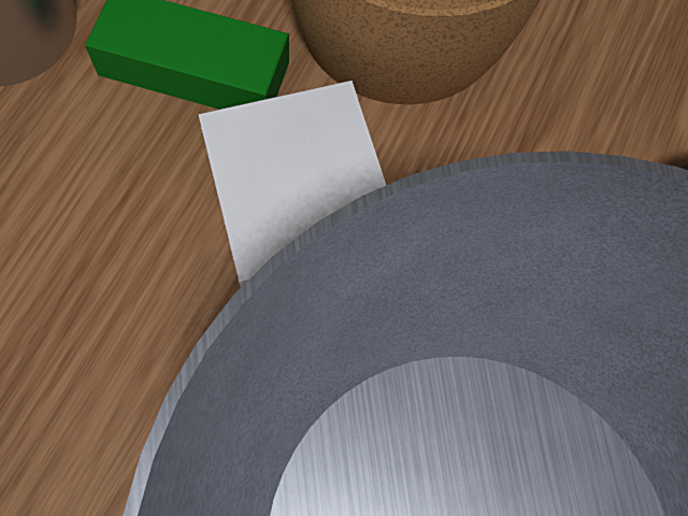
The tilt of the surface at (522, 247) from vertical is 8 deg.
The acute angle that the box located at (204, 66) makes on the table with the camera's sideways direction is 16 deg.
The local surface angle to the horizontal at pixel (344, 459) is 0 deg.
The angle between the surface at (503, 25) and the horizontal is 89 deg.
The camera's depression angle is 70 deg.
